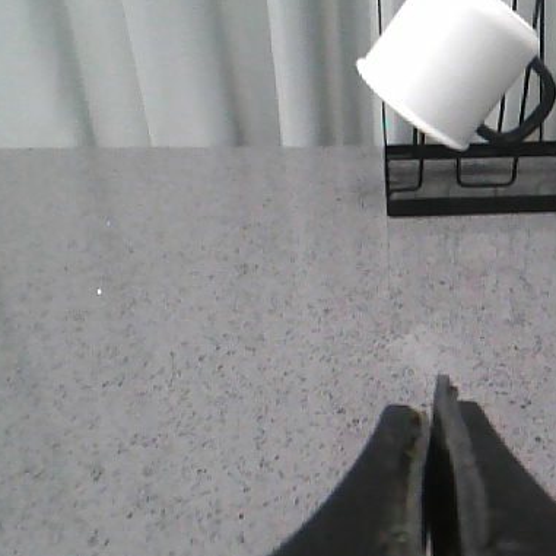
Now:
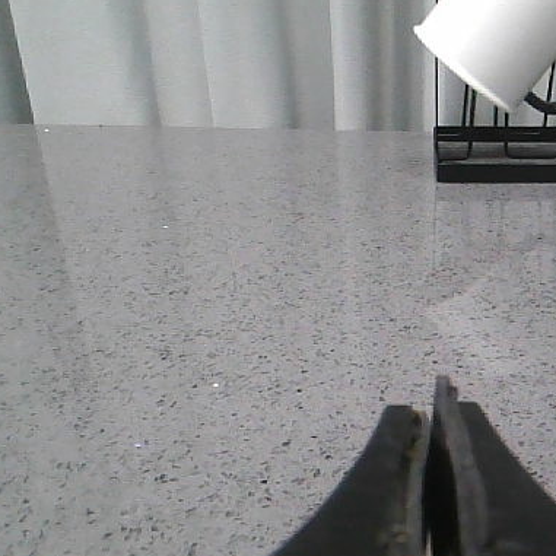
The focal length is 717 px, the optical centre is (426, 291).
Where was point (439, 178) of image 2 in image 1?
[391, 212]
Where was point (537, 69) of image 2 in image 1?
[487, 105]
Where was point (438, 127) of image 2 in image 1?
[388, 146]
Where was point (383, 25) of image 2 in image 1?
[326, 36]
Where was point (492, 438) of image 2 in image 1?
on the gripper
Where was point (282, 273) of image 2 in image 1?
[226, 353]
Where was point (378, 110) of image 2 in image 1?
[326, 123]
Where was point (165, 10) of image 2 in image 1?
[92, 25]
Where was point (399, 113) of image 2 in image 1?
[348, 125]
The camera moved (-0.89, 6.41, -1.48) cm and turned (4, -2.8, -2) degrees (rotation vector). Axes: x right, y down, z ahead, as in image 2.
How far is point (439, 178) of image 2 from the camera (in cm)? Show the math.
In image 1: (391, 212)
Lens distortion: small
Corrected for the turn = (391, 212) rotated by (-4, 2.8, 2) degrees = (428, 262)
Parallax in y = 262 - 178 = 84 px
Pixels from centre = 262 - 291 = -29 px
Depth = (focal length * move down - pixels from centre * move ahead) / parallax = (717 * 6.41 - (-29) * (-1.48)) / 84 = (4595.97 - 42.92) / 84 = 4553.05 / 84 = 54.2 cm
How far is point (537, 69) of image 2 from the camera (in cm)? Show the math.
In image 1: (487, 105)
Lens distortion: small
Corrected for the turn = (487, 105) rotated by (-4, 2.8, 2) degrees = (527, 159)
Parallax in y = 159 - 69 = 90 px
Pixels from centre = 159 - 291 = -132 px
Depth = (focal length * move down - pixels from centre * move ahead) / parallax = (717 * 6.41 - (-132) * (-1.48)) / 90 = (4595.97 - 195.36) / 90 = 4400.61 / 90 = 48.9 cm
